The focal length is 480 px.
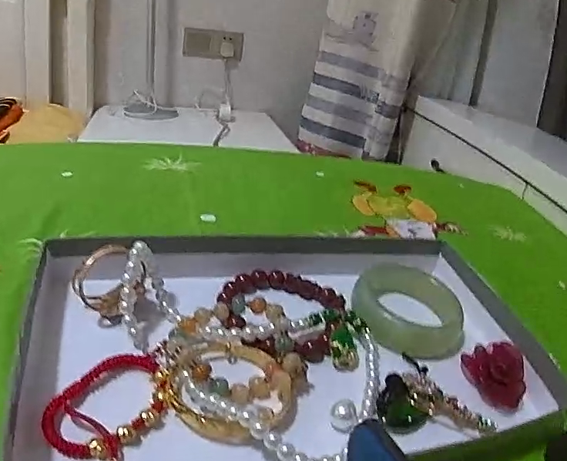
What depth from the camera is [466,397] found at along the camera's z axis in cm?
25.1

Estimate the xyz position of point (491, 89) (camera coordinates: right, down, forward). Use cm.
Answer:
(51.8, -34.4, 104.1)

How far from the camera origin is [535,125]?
110.4cm

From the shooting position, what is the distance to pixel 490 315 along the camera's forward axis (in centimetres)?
30.7

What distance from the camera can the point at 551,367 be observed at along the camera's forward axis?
0.820 ft

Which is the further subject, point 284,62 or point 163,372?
point 284,62

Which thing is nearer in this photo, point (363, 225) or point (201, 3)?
point (363, 225)

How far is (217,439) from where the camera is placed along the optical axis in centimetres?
19.3

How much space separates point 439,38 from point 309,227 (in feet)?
2.383

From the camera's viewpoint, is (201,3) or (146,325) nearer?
(146,325)

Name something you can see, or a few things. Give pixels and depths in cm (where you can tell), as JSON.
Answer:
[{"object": "green pendant", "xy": [400, 404], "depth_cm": 22.2}, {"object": "red cord bracelet", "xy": [93, 412]}, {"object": "white nightstand", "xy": [185, 126], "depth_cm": 118.6}, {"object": "red rose ornament", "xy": [494, 372], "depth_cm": 24.7}, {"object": "dark red bead bracelet", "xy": [276, 280]}, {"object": "pearl string", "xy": [145, 280]}]

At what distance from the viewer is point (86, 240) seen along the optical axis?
268 mm

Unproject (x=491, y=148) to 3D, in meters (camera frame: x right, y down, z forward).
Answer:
(0.354, -0.142, 0.735)

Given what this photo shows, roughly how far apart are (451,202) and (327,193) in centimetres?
16.8

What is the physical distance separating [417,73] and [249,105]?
62.6 centimetres

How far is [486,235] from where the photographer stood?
1.568ft

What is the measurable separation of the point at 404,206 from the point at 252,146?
26.37 inches

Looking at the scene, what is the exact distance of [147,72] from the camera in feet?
4.178
